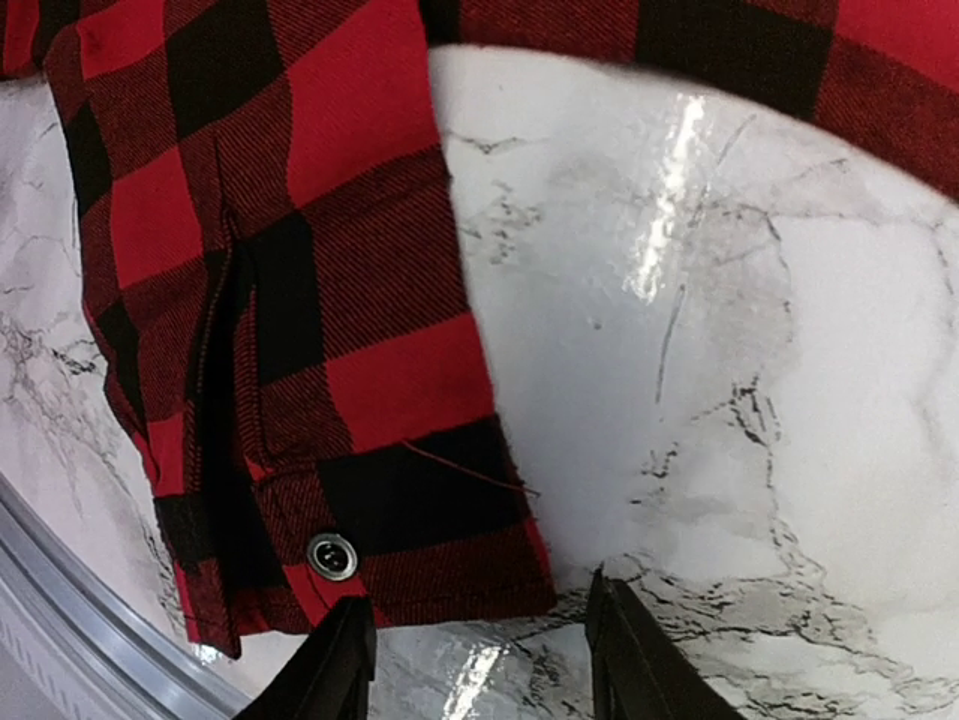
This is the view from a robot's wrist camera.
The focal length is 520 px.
how far left-right is the plaid cloth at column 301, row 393 relative to the hand
(in cm) -> left: 3.5
What vertical offset, in the gripper frame, lies between the plaid cloth and the gripper's approach axis? (in cm) -> up: 3.5
How far ahead, along the approach direction, is the plaid cloth from the gripper fingers? (in cm) -> 2.8
